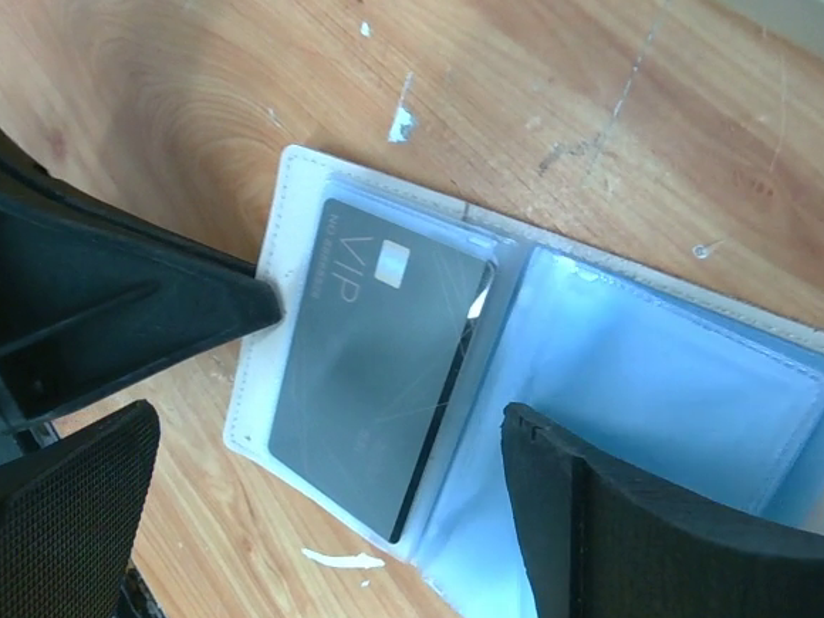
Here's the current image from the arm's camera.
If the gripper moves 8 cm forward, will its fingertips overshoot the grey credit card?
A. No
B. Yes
B. Yes

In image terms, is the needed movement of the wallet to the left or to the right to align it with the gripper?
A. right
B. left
B. left

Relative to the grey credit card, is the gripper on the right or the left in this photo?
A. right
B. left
B. left

